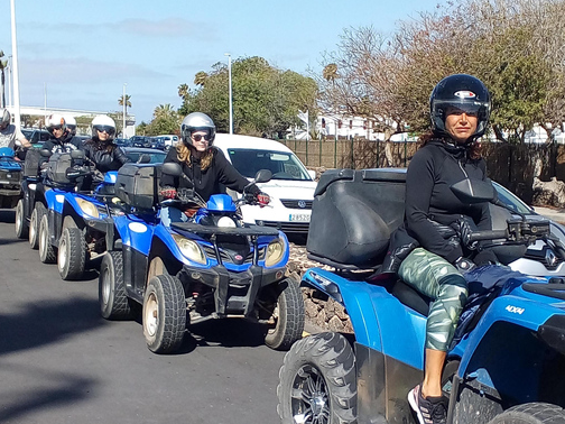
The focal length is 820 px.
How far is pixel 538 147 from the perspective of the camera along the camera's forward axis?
30.3m

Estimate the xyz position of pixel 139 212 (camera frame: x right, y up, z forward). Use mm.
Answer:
(-1517, -7, 8860)

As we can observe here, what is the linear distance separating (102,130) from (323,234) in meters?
7.64

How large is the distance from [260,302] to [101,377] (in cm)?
167

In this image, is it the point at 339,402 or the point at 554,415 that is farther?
the point at 339,402

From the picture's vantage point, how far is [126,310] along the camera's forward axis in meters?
8.83

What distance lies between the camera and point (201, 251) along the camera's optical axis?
7.47 meters

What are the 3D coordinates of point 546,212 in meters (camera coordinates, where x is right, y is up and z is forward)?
(8.26, -0.01, 25.35)

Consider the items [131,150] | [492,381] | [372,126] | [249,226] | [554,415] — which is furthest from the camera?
[372,126]

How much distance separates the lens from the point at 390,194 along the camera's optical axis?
16.2 ft

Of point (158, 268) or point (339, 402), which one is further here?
point (158, 268)

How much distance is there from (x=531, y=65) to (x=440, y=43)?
19.1ft

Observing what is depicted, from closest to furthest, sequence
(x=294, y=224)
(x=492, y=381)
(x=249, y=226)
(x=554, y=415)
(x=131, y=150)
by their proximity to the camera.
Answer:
(x=554, y=415)
(x=492, y=381)
(x=249, y=226)
(x=294, y=224)
(x=131, y=150)

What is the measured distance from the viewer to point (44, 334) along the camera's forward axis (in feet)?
27.4

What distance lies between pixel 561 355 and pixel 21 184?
12660mm

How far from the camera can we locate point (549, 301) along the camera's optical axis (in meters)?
3.41

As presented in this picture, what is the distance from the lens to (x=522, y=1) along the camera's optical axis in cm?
3102

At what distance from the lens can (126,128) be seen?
80.8 m

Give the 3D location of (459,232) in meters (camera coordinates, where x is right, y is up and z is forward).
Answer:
(0.92, -0.11, 4.25)

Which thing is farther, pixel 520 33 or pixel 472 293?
pixel 520 33

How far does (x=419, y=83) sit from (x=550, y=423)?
28.2 m

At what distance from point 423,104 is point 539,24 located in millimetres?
5061

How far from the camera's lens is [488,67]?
2708 cm
